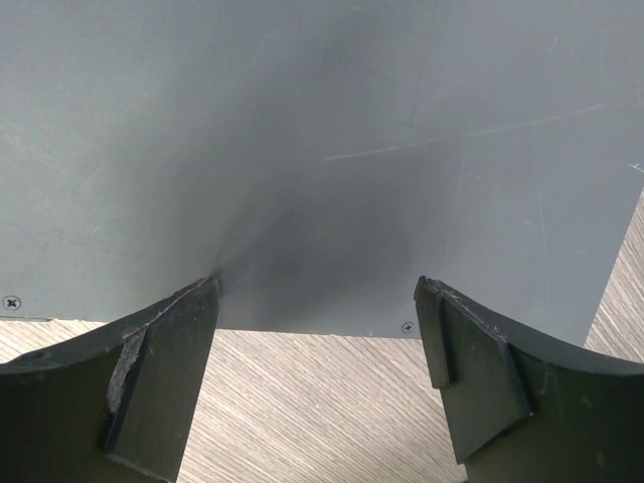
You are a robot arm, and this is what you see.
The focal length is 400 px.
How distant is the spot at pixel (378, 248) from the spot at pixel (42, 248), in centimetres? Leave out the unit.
12.3

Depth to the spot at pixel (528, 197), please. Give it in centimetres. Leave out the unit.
16.9

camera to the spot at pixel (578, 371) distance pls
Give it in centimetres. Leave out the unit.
6.1

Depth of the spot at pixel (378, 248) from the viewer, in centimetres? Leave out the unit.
16.1

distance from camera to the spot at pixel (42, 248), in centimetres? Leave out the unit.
13.6

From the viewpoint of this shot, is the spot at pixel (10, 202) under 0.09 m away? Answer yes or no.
No

